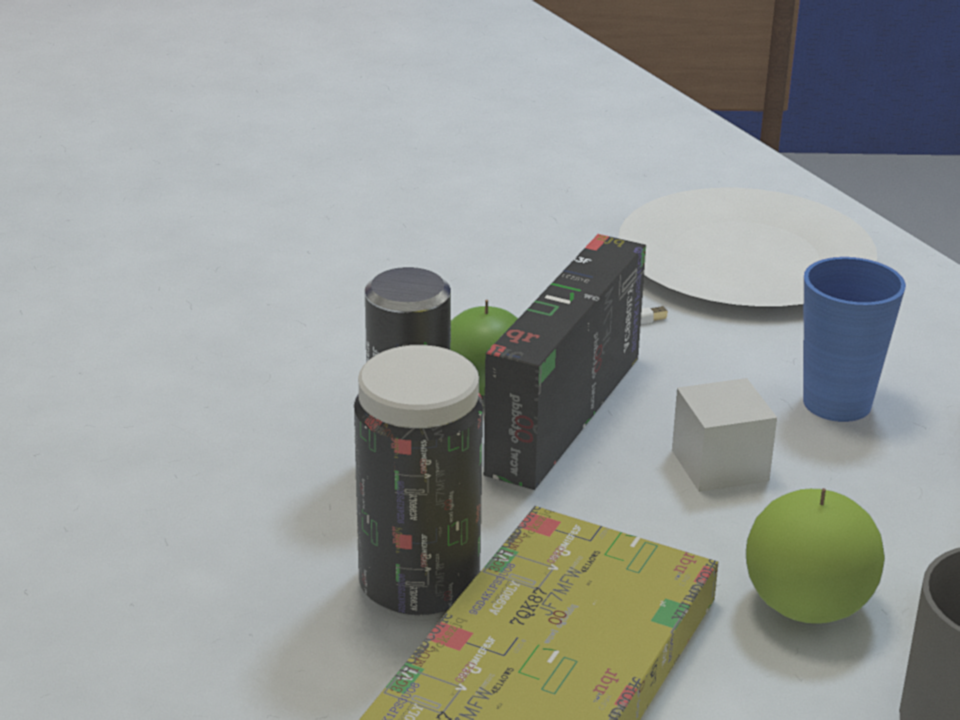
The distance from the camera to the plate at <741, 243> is 141.0 cm.
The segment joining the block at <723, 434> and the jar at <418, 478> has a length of 23.9 cm.
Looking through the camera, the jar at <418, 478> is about 95.5 cm away.
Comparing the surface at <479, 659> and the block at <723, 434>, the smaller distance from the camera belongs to the surface at <479, 659>.
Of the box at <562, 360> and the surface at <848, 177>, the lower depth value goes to the box at <562, 360>.
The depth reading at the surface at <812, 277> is 118.1 cm.
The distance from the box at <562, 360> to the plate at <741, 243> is 35.4 cm.
